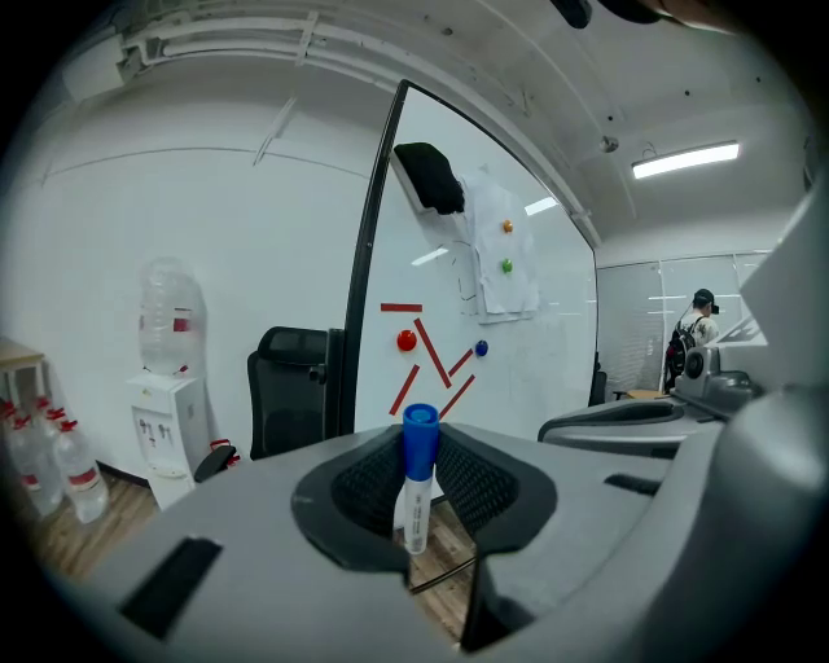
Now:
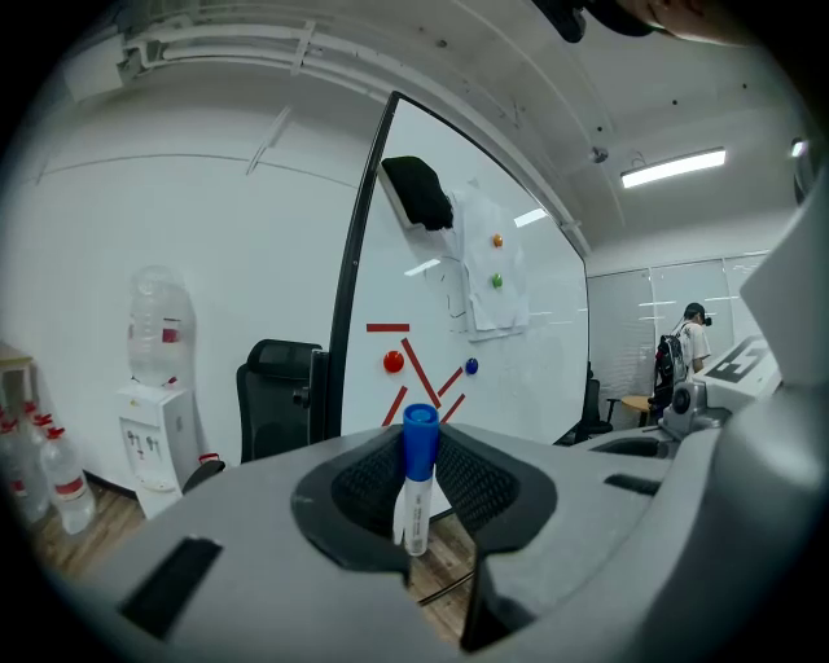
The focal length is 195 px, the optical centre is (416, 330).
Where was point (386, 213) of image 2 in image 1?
[399, 197]
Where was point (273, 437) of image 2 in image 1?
[284, 423]
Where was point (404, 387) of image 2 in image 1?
[417, 366]
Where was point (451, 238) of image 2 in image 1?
[462, 223]
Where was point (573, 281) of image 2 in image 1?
[582, 272]
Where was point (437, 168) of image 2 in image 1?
[448, 155]
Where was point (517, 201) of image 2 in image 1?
[527, 189]
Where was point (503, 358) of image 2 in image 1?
[512, 341]
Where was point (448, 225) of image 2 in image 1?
[460, 210]
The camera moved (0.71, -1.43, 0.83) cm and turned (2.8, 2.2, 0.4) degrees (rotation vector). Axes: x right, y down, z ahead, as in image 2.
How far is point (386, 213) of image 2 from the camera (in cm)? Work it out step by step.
Match in image 1: (399, 197)
Lens distortion: too large to triangulate
Depth by eye ≈ 26.3 cm
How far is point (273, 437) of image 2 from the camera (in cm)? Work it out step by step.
Match in image 1: (284, 423)
Lens distortion: too large to triangulate
Depth by eye ≈ 71.2 cm
